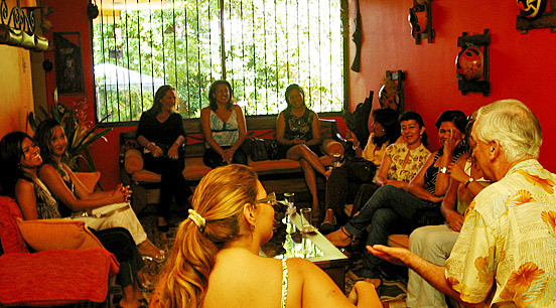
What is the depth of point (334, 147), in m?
6.422
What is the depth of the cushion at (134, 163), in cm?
593.8
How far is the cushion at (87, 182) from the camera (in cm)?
450.4
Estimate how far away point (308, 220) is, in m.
3.885
